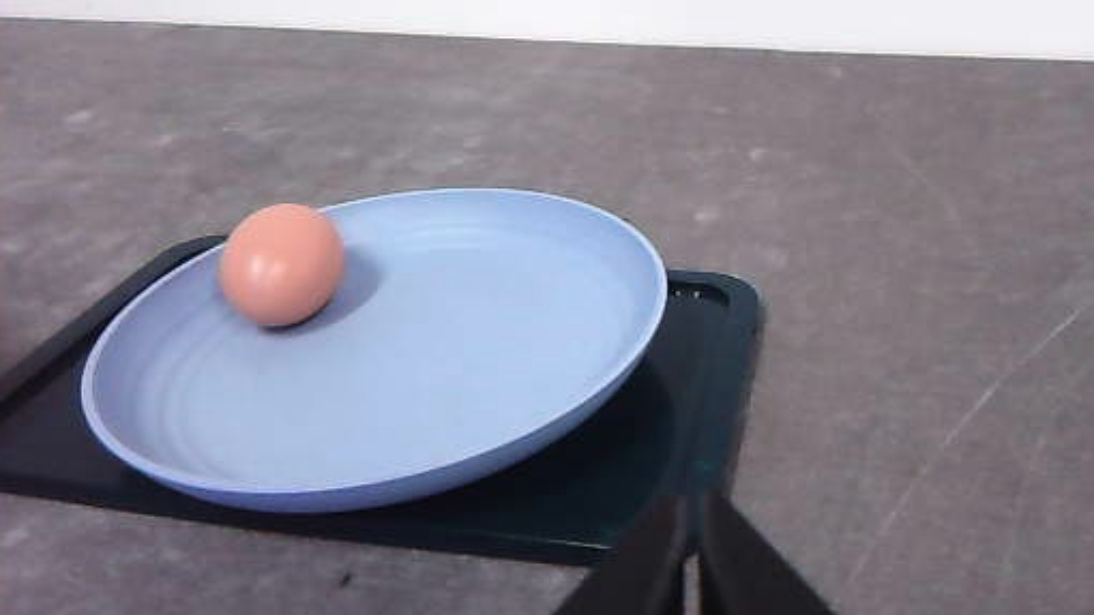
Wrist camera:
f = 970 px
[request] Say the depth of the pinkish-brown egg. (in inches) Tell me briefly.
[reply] Roughly 14.3 in from the viewpoint.
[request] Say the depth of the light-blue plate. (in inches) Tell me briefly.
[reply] Roughly 15.3 in from the viewpoint.
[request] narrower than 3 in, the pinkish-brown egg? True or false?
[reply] true
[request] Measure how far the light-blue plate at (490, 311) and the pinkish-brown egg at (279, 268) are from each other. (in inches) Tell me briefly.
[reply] Straight line: 3.1 in.
